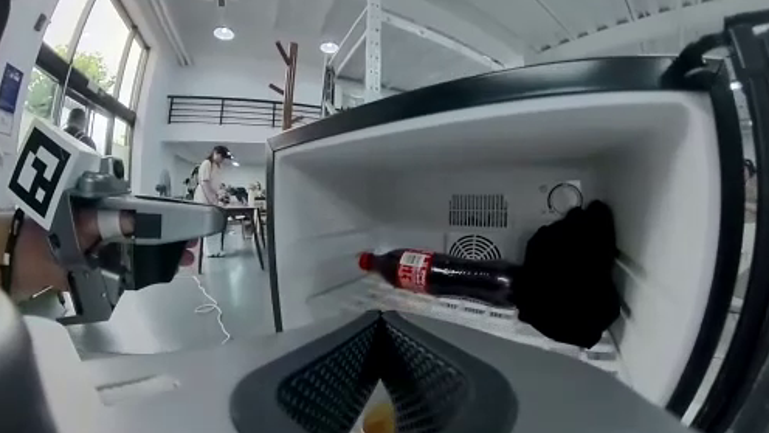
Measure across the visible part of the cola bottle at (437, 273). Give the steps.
Physical size ≈ 5.6 cm
Edge pixels: (434, 294), (441, 253)
Apparent size = √((441 - 434)² + (294 - 253)²) = 42 px
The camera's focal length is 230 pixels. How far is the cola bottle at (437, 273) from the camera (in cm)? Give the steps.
Depth = focal length × physical size / apparent size = 230 × 5.6 / 42 = 30.7 cm
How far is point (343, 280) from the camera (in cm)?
35.2
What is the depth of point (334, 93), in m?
1.27
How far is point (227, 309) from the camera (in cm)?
149.1
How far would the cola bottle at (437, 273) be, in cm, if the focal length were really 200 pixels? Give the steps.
Depth = focal length × physical size / apparent size = 200 × 5.6 / 42 = 26.7 cm
